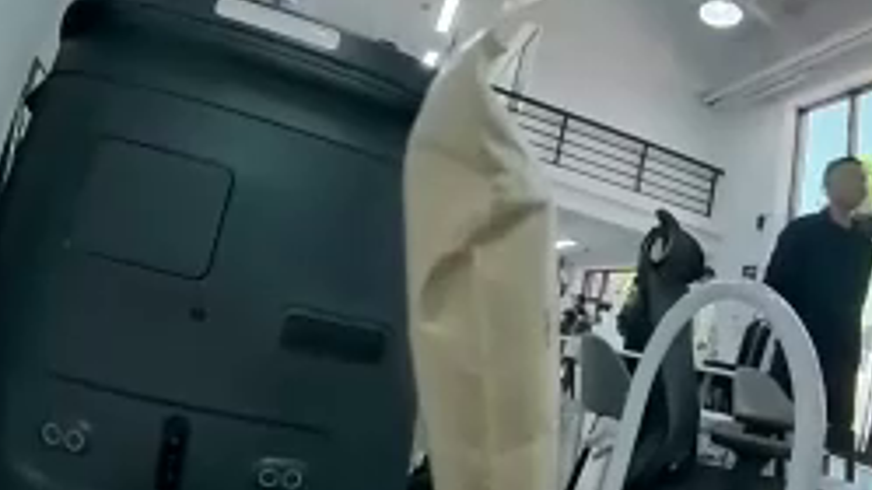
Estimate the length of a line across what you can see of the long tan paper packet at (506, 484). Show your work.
Actual size ≈ 1.9 cm
Opposite edges: (436, 487), (555, 483)
Apparent size = sqrt((555 - 436)^2 + (487 - 483)^2) = 119 px
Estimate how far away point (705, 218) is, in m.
6.85
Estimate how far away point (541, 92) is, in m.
6.21
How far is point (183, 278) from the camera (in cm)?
48.9
